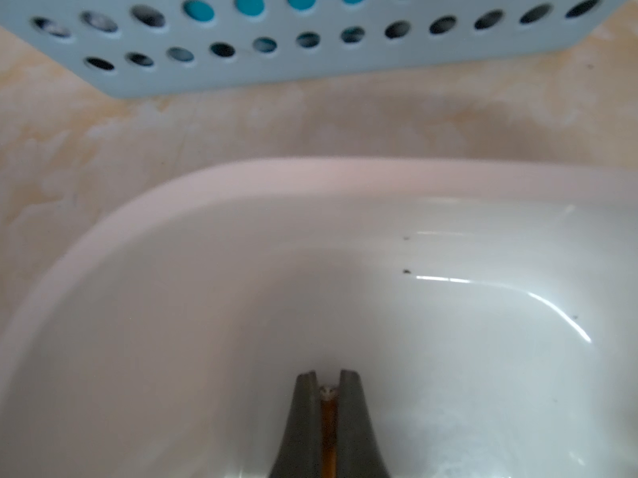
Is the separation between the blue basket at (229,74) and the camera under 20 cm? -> Yes
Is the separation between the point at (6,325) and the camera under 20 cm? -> Yes
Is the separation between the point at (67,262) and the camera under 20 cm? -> Yes
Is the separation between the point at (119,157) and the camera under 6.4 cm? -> No
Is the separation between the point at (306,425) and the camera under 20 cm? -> Yes
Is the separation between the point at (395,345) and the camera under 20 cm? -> Yes
